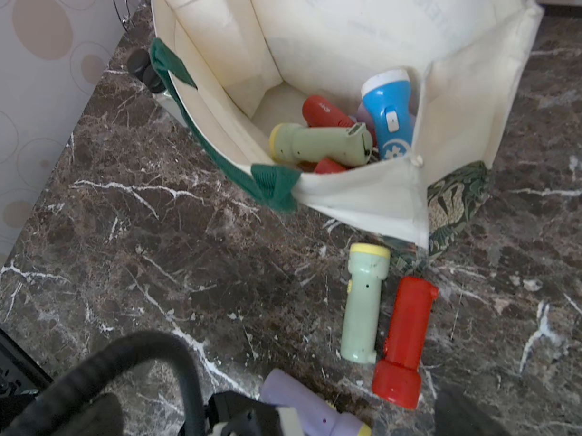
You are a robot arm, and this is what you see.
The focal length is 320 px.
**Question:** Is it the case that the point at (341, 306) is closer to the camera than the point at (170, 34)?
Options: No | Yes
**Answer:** No

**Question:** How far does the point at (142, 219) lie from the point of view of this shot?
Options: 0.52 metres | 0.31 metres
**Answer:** 0.52 metres

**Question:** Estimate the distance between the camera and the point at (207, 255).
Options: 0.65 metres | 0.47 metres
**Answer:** 0.47 metres

